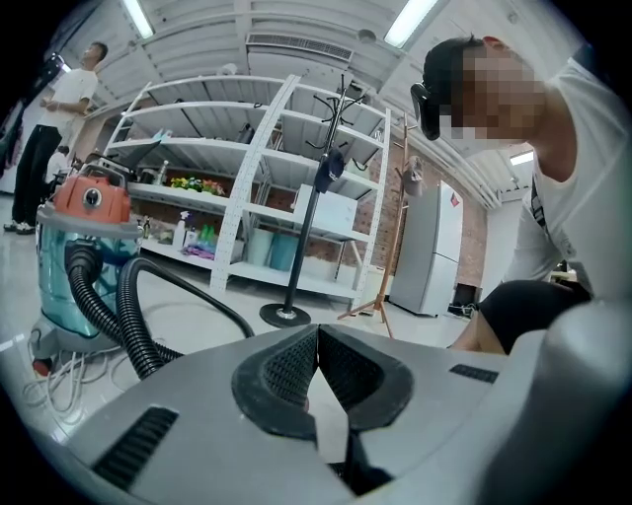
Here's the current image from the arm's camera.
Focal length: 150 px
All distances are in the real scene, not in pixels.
the spot at pixel (315, 133) distance from the spot at pixel (210, 196): 104.3 centimeters
the spot at pixel (259, 148) depth estimate: 91.2 centimeters
the spot at pixel (236, 273) compared to the spot at pixel (290, 325), nearer: the spot at pixel (290, 325)
distance camera to the spot at pixel (210, 196): 86.2 centimeters
estimated depth of the spot at pixel (197, 185): 105.2 centimeters
the spot at pixel (304, 260) depth value: 166.6 centimeters
the spot at pixel (315, 133) z-depth: 115.8 centimeters
